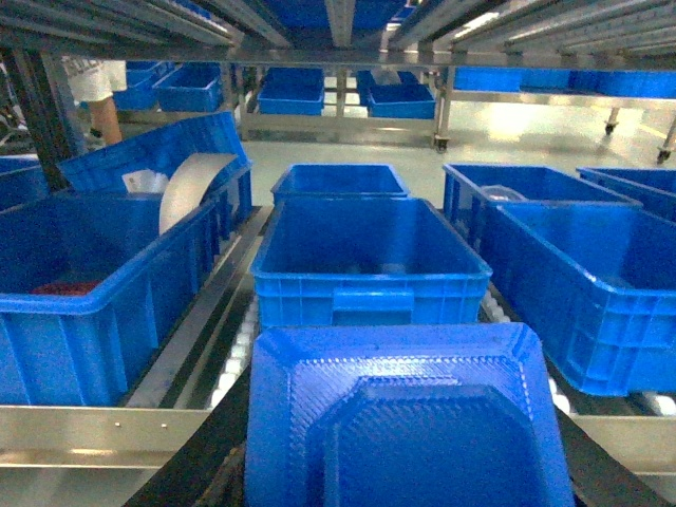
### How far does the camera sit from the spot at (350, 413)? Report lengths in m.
Around 0.062m.

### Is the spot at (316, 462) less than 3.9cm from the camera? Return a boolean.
False

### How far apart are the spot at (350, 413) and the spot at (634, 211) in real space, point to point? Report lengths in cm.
Around 106.8cm.

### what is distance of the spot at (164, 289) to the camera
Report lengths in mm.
Around 667mm.

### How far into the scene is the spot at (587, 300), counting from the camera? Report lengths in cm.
Around 57.1cm.

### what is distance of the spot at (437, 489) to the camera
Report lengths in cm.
Around 6.1cm.

